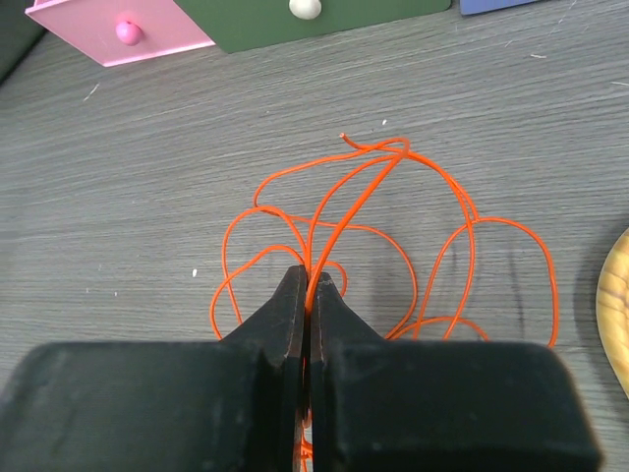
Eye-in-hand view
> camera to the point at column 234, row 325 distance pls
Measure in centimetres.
26.4 cm
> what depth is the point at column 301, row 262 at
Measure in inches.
10.0 in
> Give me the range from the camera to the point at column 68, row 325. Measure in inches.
12.8 in
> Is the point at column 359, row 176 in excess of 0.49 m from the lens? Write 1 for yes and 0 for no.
0
